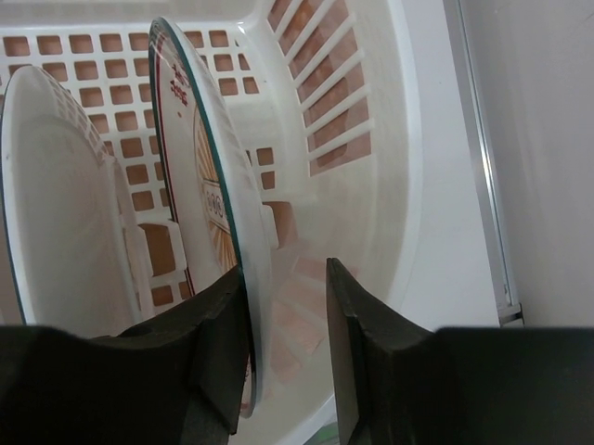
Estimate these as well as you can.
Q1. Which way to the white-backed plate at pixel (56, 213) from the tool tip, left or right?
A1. left

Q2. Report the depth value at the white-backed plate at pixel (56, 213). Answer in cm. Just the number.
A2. 11.8

